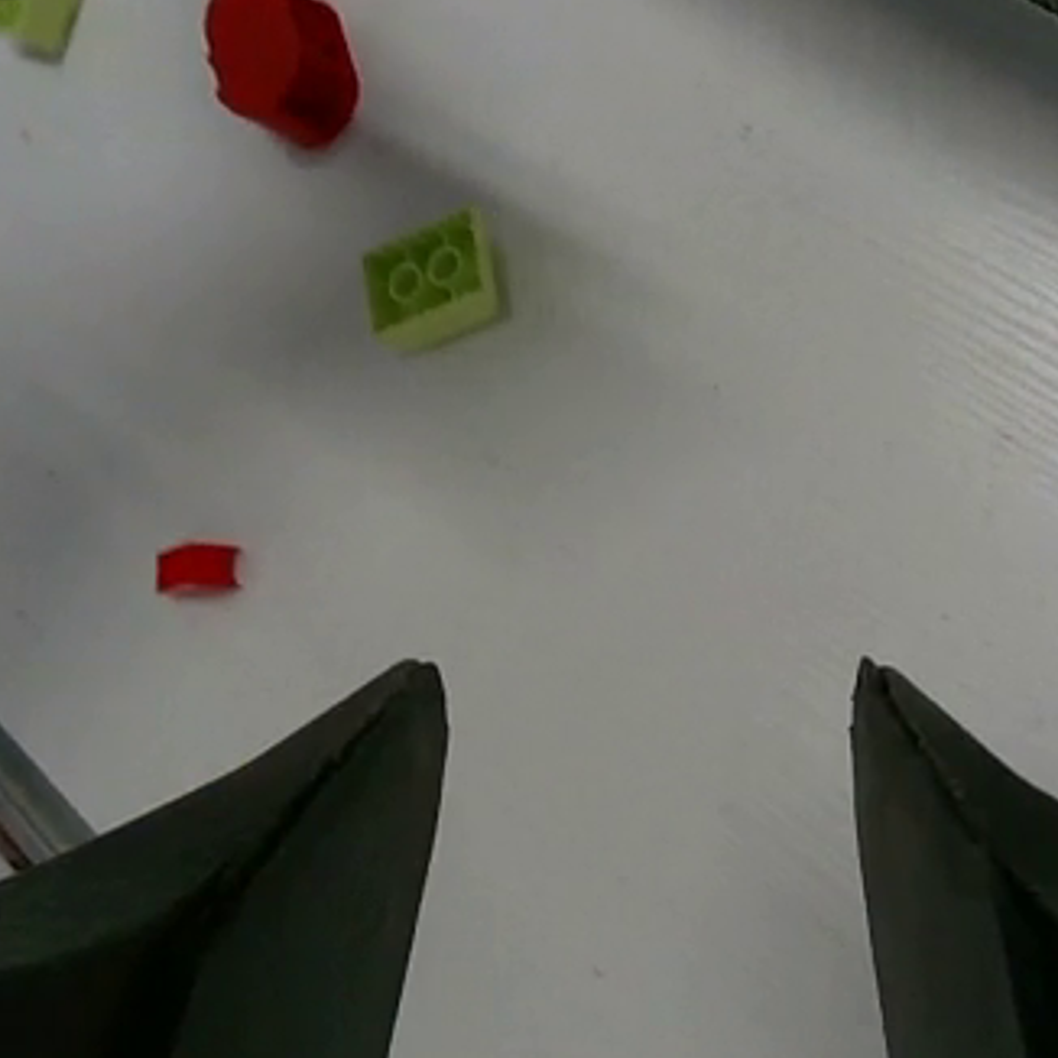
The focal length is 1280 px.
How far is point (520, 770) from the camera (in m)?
0.41
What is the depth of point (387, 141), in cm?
46.1
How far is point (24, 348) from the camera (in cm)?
54.1
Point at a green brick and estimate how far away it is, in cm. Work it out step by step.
Location: (430, 280)
Edge pixels: (411, 233), (453, 335)
Apparent size = √((453 - 411)² + (335 - 233)²) = 110 px
Real size ≈ 3.7 cm
Depth = focal length · real size / apparent size = 1280 · 3.7 / 110 = 43.1 cm
